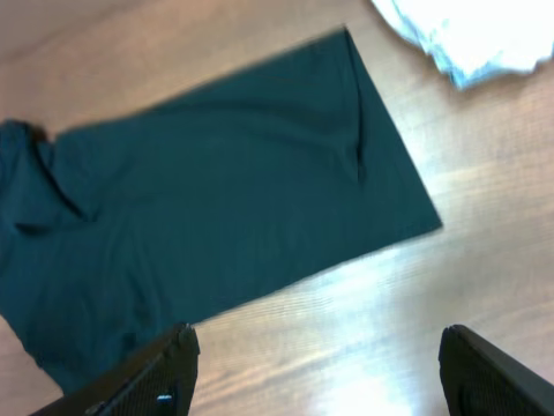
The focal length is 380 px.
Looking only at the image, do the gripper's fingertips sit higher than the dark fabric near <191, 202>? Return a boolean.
false
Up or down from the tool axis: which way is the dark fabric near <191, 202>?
down
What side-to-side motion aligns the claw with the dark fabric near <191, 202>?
left 17.2 centimeters
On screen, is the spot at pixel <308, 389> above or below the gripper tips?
below
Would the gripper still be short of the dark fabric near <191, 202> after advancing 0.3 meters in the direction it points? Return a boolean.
true
